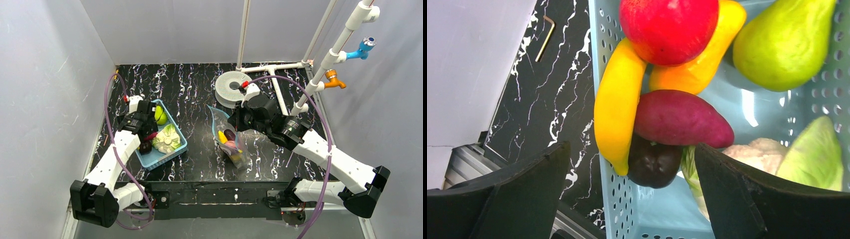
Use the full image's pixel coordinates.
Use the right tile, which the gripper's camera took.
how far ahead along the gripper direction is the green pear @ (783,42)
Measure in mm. 73 mm ahead.
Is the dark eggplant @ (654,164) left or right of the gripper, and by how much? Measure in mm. About 22 mm right, I think.
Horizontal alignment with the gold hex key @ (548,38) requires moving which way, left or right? Left, no doubt.
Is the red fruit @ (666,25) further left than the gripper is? no
